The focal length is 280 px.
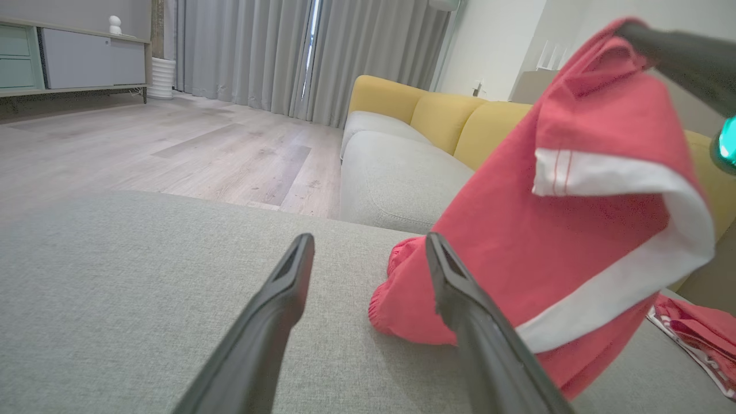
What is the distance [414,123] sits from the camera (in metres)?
2.513

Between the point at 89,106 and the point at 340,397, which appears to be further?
the point at 89,106

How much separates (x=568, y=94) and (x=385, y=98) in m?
2.698

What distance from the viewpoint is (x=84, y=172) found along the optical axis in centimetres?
108.3

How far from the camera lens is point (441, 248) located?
0.322 ft

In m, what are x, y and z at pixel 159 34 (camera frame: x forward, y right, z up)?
(2.430, -1.890, 1.678)

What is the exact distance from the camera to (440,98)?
2.052m

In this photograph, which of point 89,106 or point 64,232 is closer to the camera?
point 64,232

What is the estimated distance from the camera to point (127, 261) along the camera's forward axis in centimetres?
24.5

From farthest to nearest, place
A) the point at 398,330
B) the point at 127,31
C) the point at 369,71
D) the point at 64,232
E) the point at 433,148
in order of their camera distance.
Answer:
the point at 369,71, the point at 127,31, the point at 433,148, the point at 64,232, the point at 398,330

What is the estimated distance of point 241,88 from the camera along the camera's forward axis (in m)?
3.218

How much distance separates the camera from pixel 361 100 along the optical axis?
265.6cm

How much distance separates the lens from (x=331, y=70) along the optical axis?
10.582 ft

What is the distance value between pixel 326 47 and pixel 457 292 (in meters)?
3.657

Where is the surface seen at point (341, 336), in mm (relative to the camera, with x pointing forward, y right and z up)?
(224, -22, -93)

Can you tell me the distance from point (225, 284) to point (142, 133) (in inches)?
76.09

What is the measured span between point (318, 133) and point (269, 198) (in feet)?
5.759
